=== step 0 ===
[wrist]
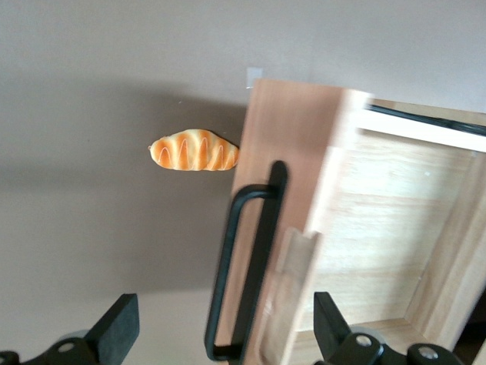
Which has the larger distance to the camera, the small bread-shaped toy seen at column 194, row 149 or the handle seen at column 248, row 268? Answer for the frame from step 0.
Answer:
small bread-shaped toy
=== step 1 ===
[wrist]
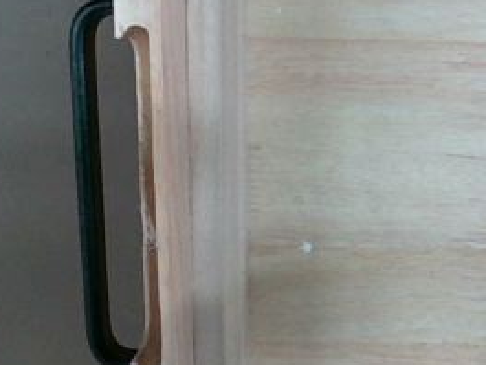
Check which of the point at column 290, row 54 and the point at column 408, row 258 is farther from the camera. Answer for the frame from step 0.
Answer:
point at column 290, row 54
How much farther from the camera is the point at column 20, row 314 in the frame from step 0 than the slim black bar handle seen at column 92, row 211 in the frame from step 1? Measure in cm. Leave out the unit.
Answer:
13.4
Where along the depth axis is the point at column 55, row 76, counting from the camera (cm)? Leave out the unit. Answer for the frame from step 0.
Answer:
37.5
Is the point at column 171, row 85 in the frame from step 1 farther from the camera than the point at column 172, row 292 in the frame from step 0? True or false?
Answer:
False.
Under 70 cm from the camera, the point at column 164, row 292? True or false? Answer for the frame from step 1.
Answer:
True.
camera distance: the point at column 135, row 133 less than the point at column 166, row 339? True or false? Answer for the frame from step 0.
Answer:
True.
